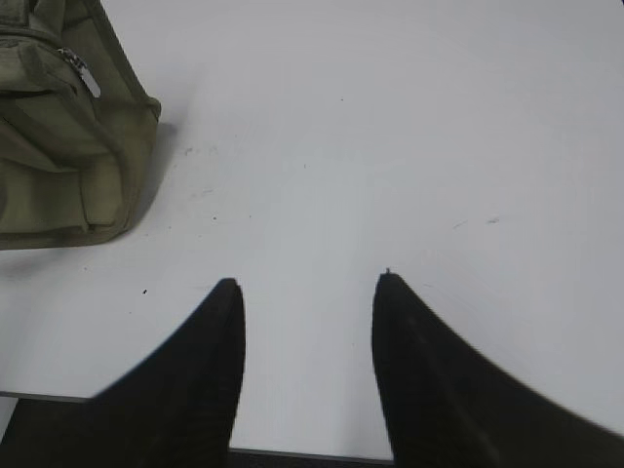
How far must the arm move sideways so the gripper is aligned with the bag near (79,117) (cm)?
Just about 15.7 cm to the left.
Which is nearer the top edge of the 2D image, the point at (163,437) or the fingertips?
The fingertips are closer to the top edge than the point at (163,437).
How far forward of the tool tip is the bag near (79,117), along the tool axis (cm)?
24.2 cm more.
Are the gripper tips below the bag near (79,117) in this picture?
Yes.
